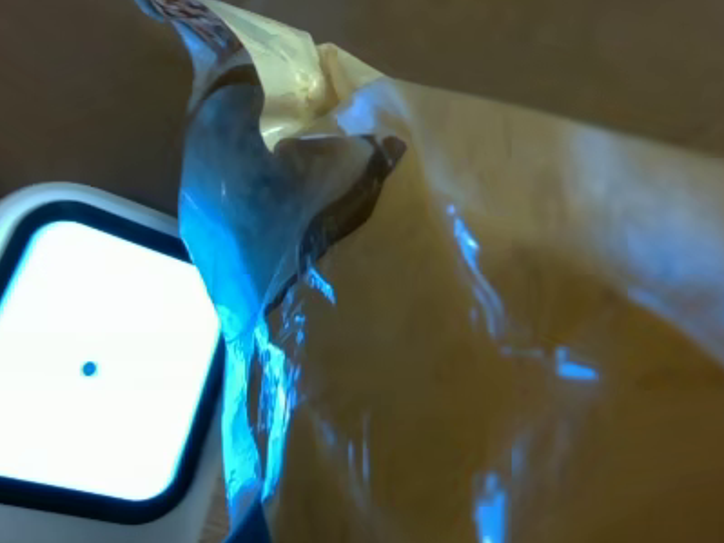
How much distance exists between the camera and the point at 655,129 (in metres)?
0.19

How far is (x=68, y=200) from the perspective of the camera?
6.95 inches

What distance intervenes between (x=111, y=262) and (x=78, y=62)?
0.292 ft

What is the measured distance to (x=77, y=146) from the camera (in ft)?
0.82

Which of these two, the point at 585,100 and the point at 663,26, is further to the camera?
the point at 585,100

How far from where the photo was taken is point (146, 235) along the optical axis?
18.6 centimetres

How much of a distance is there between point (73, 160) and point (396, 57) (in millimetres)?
153

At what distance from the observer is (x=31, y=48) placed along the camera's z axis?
219 mm

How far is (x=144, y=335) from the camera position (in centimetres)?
18.1

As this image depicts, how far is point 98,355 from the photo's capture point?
6.88 inches

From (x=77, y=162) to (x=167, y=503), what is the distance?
15.8cm

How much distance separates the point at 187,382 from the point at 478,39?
140 mm

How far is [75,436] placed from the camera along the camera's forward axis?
0.551ft

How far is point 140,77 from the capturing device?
21.8 centimetres

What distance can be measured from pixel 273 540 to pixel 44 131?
0.24 m

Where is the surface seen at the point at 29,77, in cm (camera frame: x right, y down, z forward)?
(-12.8, -7.5, 22.9)

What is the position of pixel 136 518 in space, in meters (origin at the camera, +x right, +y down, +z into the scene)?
(-0.062, 0.069, 0.169)

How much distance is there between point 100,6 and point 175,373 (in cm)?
12.6

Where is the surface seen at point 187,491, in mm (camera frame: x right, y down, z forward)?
(-51, 64, 176)
